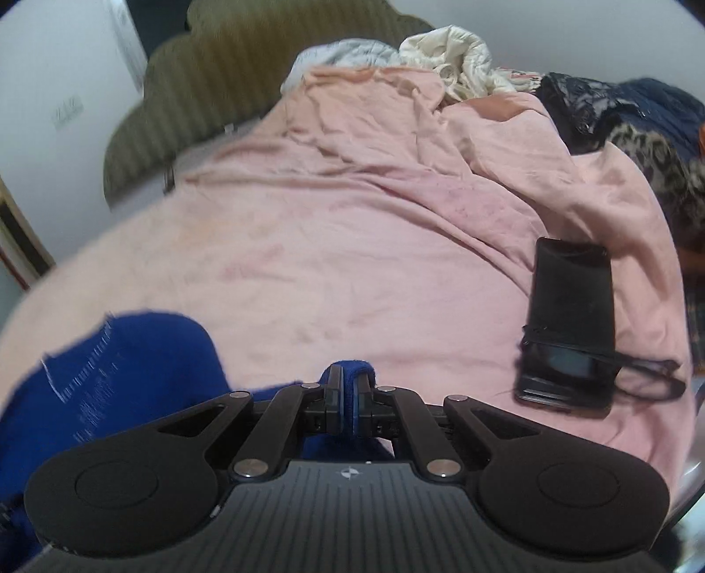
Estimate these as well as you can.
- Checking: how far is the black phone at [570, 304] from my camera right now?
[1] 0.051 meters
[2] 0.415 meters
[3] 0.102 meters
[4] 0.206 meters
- [4] 0.206 meters
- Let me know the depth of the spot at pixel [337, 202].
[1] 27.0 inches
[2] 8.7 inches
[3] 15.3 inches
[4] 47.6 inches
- [3] 15.3 inches
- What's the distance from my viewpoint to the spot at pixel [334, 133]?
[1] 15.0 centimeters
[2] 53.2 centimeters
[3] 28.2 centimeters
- [2] 53.2 centimeters
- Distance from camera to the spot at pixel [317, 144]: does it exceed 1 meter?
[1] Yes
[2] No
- [2] No
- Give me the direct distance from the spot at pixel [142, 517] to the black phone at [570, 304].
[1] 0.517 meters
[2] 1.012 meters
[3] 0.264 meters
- [3] 0.264 meters
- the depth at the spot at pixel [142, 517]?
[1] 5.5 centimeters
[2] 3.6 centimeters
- [2] 3.6 centimeters
